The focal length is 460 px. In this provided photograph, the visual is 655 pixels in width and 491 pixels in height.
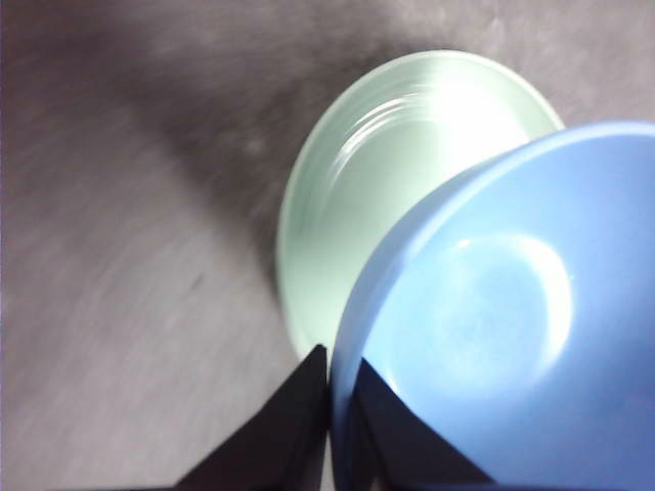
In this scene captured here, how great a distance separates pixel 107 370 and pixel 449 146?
0.21 metres

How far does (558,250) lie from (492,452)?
76mm

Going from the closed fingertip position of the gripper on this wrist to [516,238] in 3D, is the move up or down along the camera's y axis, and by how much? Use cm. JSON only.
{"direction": "up", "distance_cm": 3.2}

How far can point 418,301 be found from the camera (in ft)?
0.53

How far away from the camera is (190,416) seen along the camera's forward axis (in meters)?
0.22

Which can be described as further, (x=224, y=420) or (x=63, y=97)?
(x=224, y=420)

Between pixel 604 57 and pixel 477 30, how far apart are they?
0.11 m

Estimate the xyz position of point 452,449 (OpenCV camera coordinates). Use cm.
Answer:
(1.9, 3.3, 7.5)

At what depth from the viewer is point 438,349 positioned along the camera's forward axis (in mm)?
168

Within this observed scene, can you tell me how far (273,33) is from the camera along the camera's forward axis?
230 millimetres

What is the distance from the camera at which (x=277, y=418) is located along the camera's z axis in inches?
3.34

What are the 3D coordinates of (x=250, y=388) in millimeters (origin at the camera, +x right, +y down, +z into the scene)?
(-43, 71, 233)

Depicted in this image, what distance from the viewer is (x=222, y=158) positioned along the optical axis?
22.3 cm

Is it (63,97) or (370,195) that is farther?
(370,195)

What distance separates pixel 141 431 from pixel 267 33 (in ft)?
0.65

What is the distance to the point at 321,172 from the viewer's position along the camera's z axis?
0.23 m

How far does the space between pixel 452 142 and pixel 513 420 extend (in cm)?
15.8

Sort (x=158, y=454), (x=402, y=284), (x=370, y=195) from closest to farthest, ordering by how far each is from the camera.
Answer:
(x=402, y=284) → (x=158, y=454) → (x=370, y=195)

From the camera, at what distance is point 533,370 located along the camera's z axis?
0.577 ft

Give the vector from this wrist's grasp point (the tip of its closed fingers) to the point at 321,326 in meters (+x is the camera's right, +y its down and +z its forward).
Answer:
(-0.008, 0.012, 0.113)

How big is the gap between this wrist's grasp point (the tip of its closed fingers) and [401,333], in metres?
0.04

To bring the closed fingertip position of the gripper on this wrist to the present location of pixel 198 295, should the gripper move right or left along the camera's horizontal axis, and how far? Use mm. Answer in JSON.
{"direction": "left", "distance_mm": 66}

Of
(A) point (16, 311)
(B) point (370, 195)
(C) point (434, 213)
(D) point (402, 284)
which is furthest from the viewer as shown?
(B) point (370, 195)

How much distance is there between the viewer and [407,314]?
16.2 centimetres

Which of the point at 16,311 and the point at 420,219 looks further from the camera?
the point at 16,311

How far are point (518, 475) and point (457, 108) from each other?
7.45 inches

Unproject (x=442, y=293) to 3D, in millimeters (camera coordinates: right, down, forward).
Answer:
(38, 17, 166)
